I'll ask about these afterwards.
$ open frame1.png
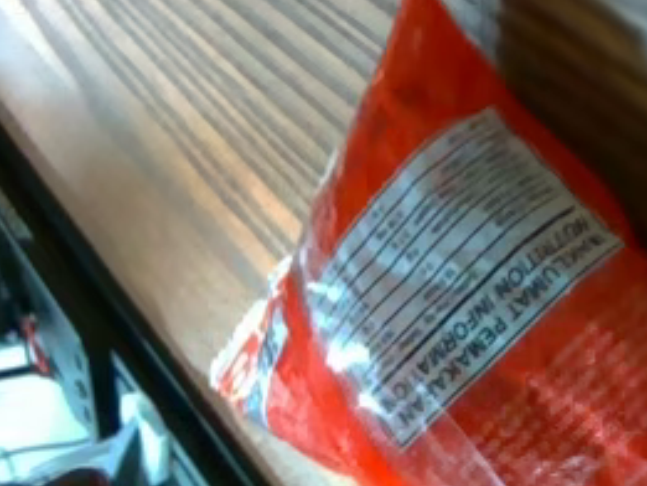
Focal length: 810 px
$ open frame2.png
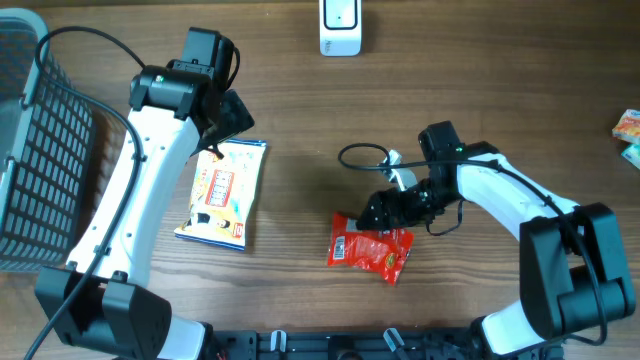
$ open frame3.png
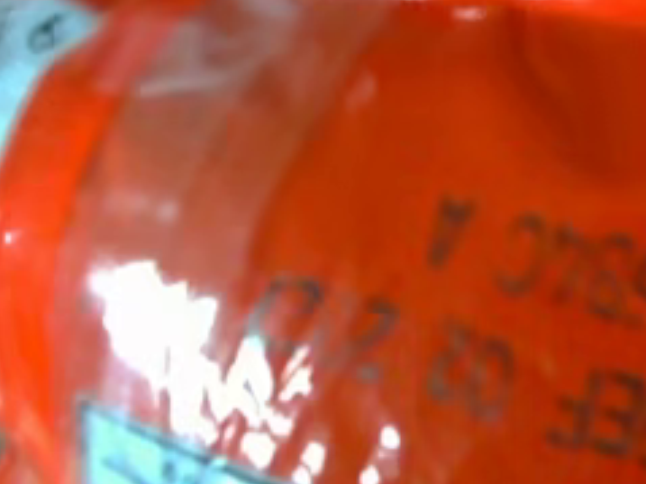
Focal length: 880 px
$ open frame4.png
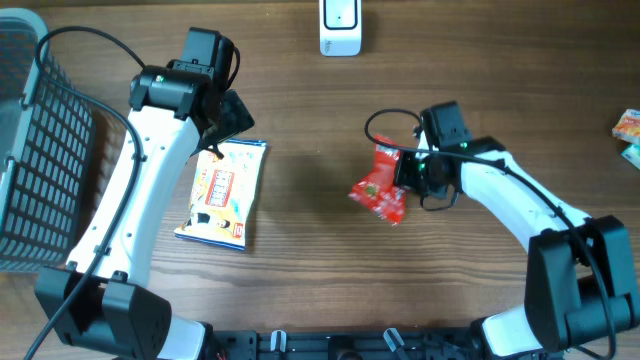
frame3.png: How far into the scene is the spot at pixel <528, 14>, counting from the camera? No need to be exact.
about 10 centimeters

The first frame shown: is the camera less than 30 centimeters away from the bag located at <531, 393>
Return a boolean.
true

